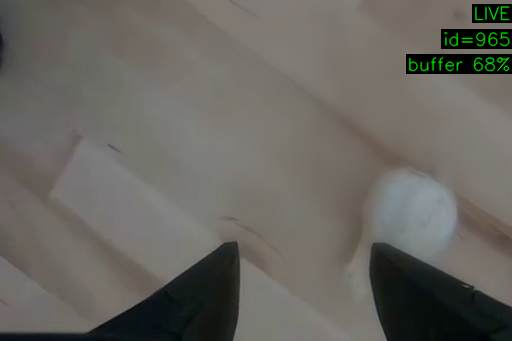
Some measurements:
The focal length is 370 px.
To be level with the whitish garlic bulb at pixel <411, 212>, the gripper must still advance 0.054 m.
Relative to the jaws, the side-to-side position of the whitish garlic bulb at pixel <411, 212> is 0.050 m to the right.
